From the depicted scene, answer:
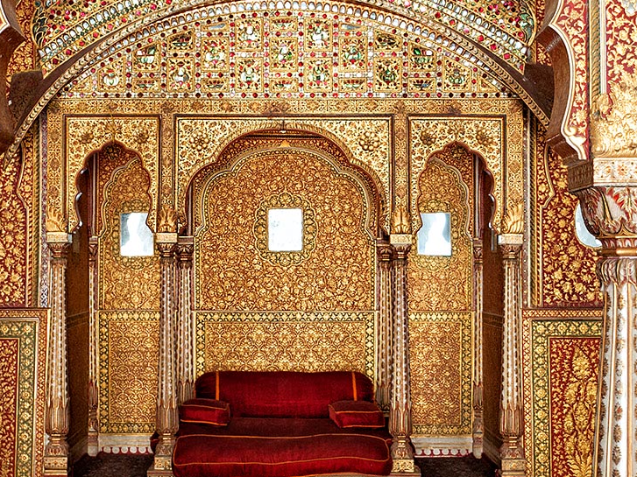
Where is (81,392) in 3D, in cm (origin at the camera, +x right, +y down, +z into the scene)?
(-198, 129, 875)

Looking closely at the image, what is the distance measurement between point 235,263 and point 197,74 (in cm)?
188

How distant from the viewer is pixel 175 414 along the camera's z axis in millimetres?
7924

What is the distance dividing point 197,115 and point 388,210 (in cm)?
160

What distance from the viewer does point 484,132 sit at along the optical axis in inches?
308

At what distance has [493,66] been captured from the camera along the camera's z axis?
289 inches

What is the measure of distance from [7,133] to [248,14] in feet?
12.6

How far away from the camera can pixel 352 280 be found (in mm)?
9101

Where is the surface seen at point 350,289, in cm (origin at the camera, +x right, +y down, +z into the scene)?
(27, 44, 911)

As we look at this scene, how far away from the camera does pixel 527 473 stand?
7392 millimetres

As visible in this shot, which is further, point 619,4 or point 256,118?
point 256,118

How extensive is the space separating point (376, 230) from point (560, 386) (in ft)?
7.20

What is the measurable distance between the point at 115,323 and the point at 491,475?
11.1 feet

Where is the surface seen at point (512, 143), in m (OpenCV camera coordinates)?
(1.42, -0.70, 7.77)

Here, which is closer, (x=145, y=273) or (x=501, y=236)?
(x=501, y=236)

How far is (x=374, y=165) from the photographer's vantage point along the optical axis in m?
7.90

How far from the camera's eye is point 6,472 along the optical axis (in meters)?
7.19

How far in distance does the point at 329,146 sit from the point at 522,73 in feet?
7.05

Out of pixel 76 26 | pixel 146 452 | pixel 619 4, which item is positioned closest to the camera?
pixel 619 4

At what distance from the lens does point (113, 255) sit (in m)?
9.04

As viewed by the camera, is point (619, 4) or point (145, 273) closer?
point (619, 4)

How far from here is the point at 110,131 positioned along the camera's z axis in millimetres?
7810

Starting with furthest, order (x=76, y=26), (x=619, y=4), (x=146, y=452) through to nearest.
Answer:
(x=146, y=452) > (x=76, y=26) > (x=619, y=4)
